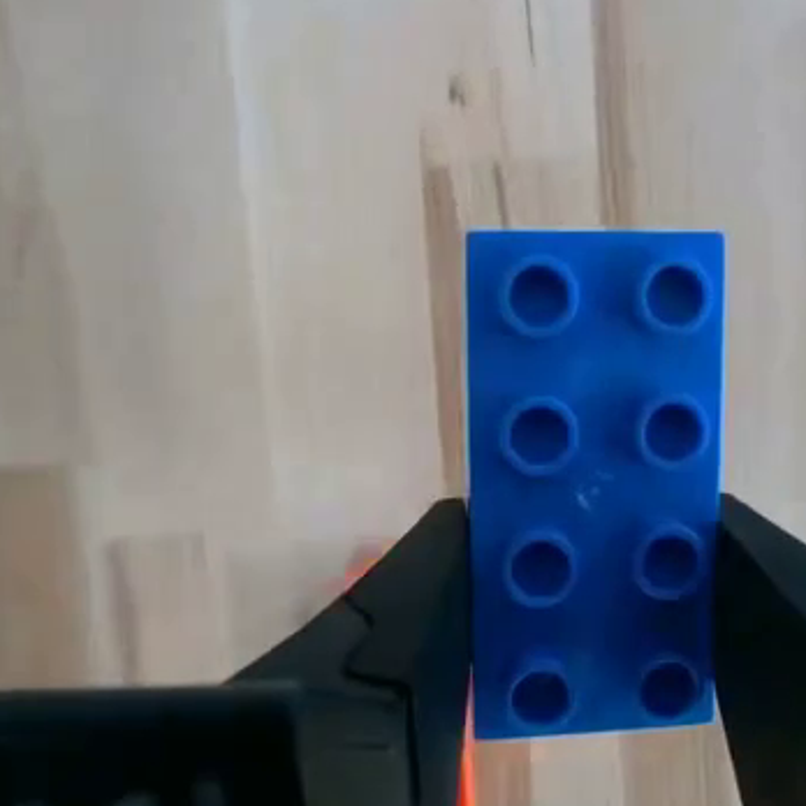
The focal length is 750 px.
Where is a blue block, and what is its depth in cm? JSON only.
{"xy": [594, 304], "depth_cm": 8.9}
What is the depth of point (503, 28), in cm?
18.1
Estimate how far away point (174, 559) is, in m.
0.20
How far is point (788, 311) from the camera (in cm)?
19.6
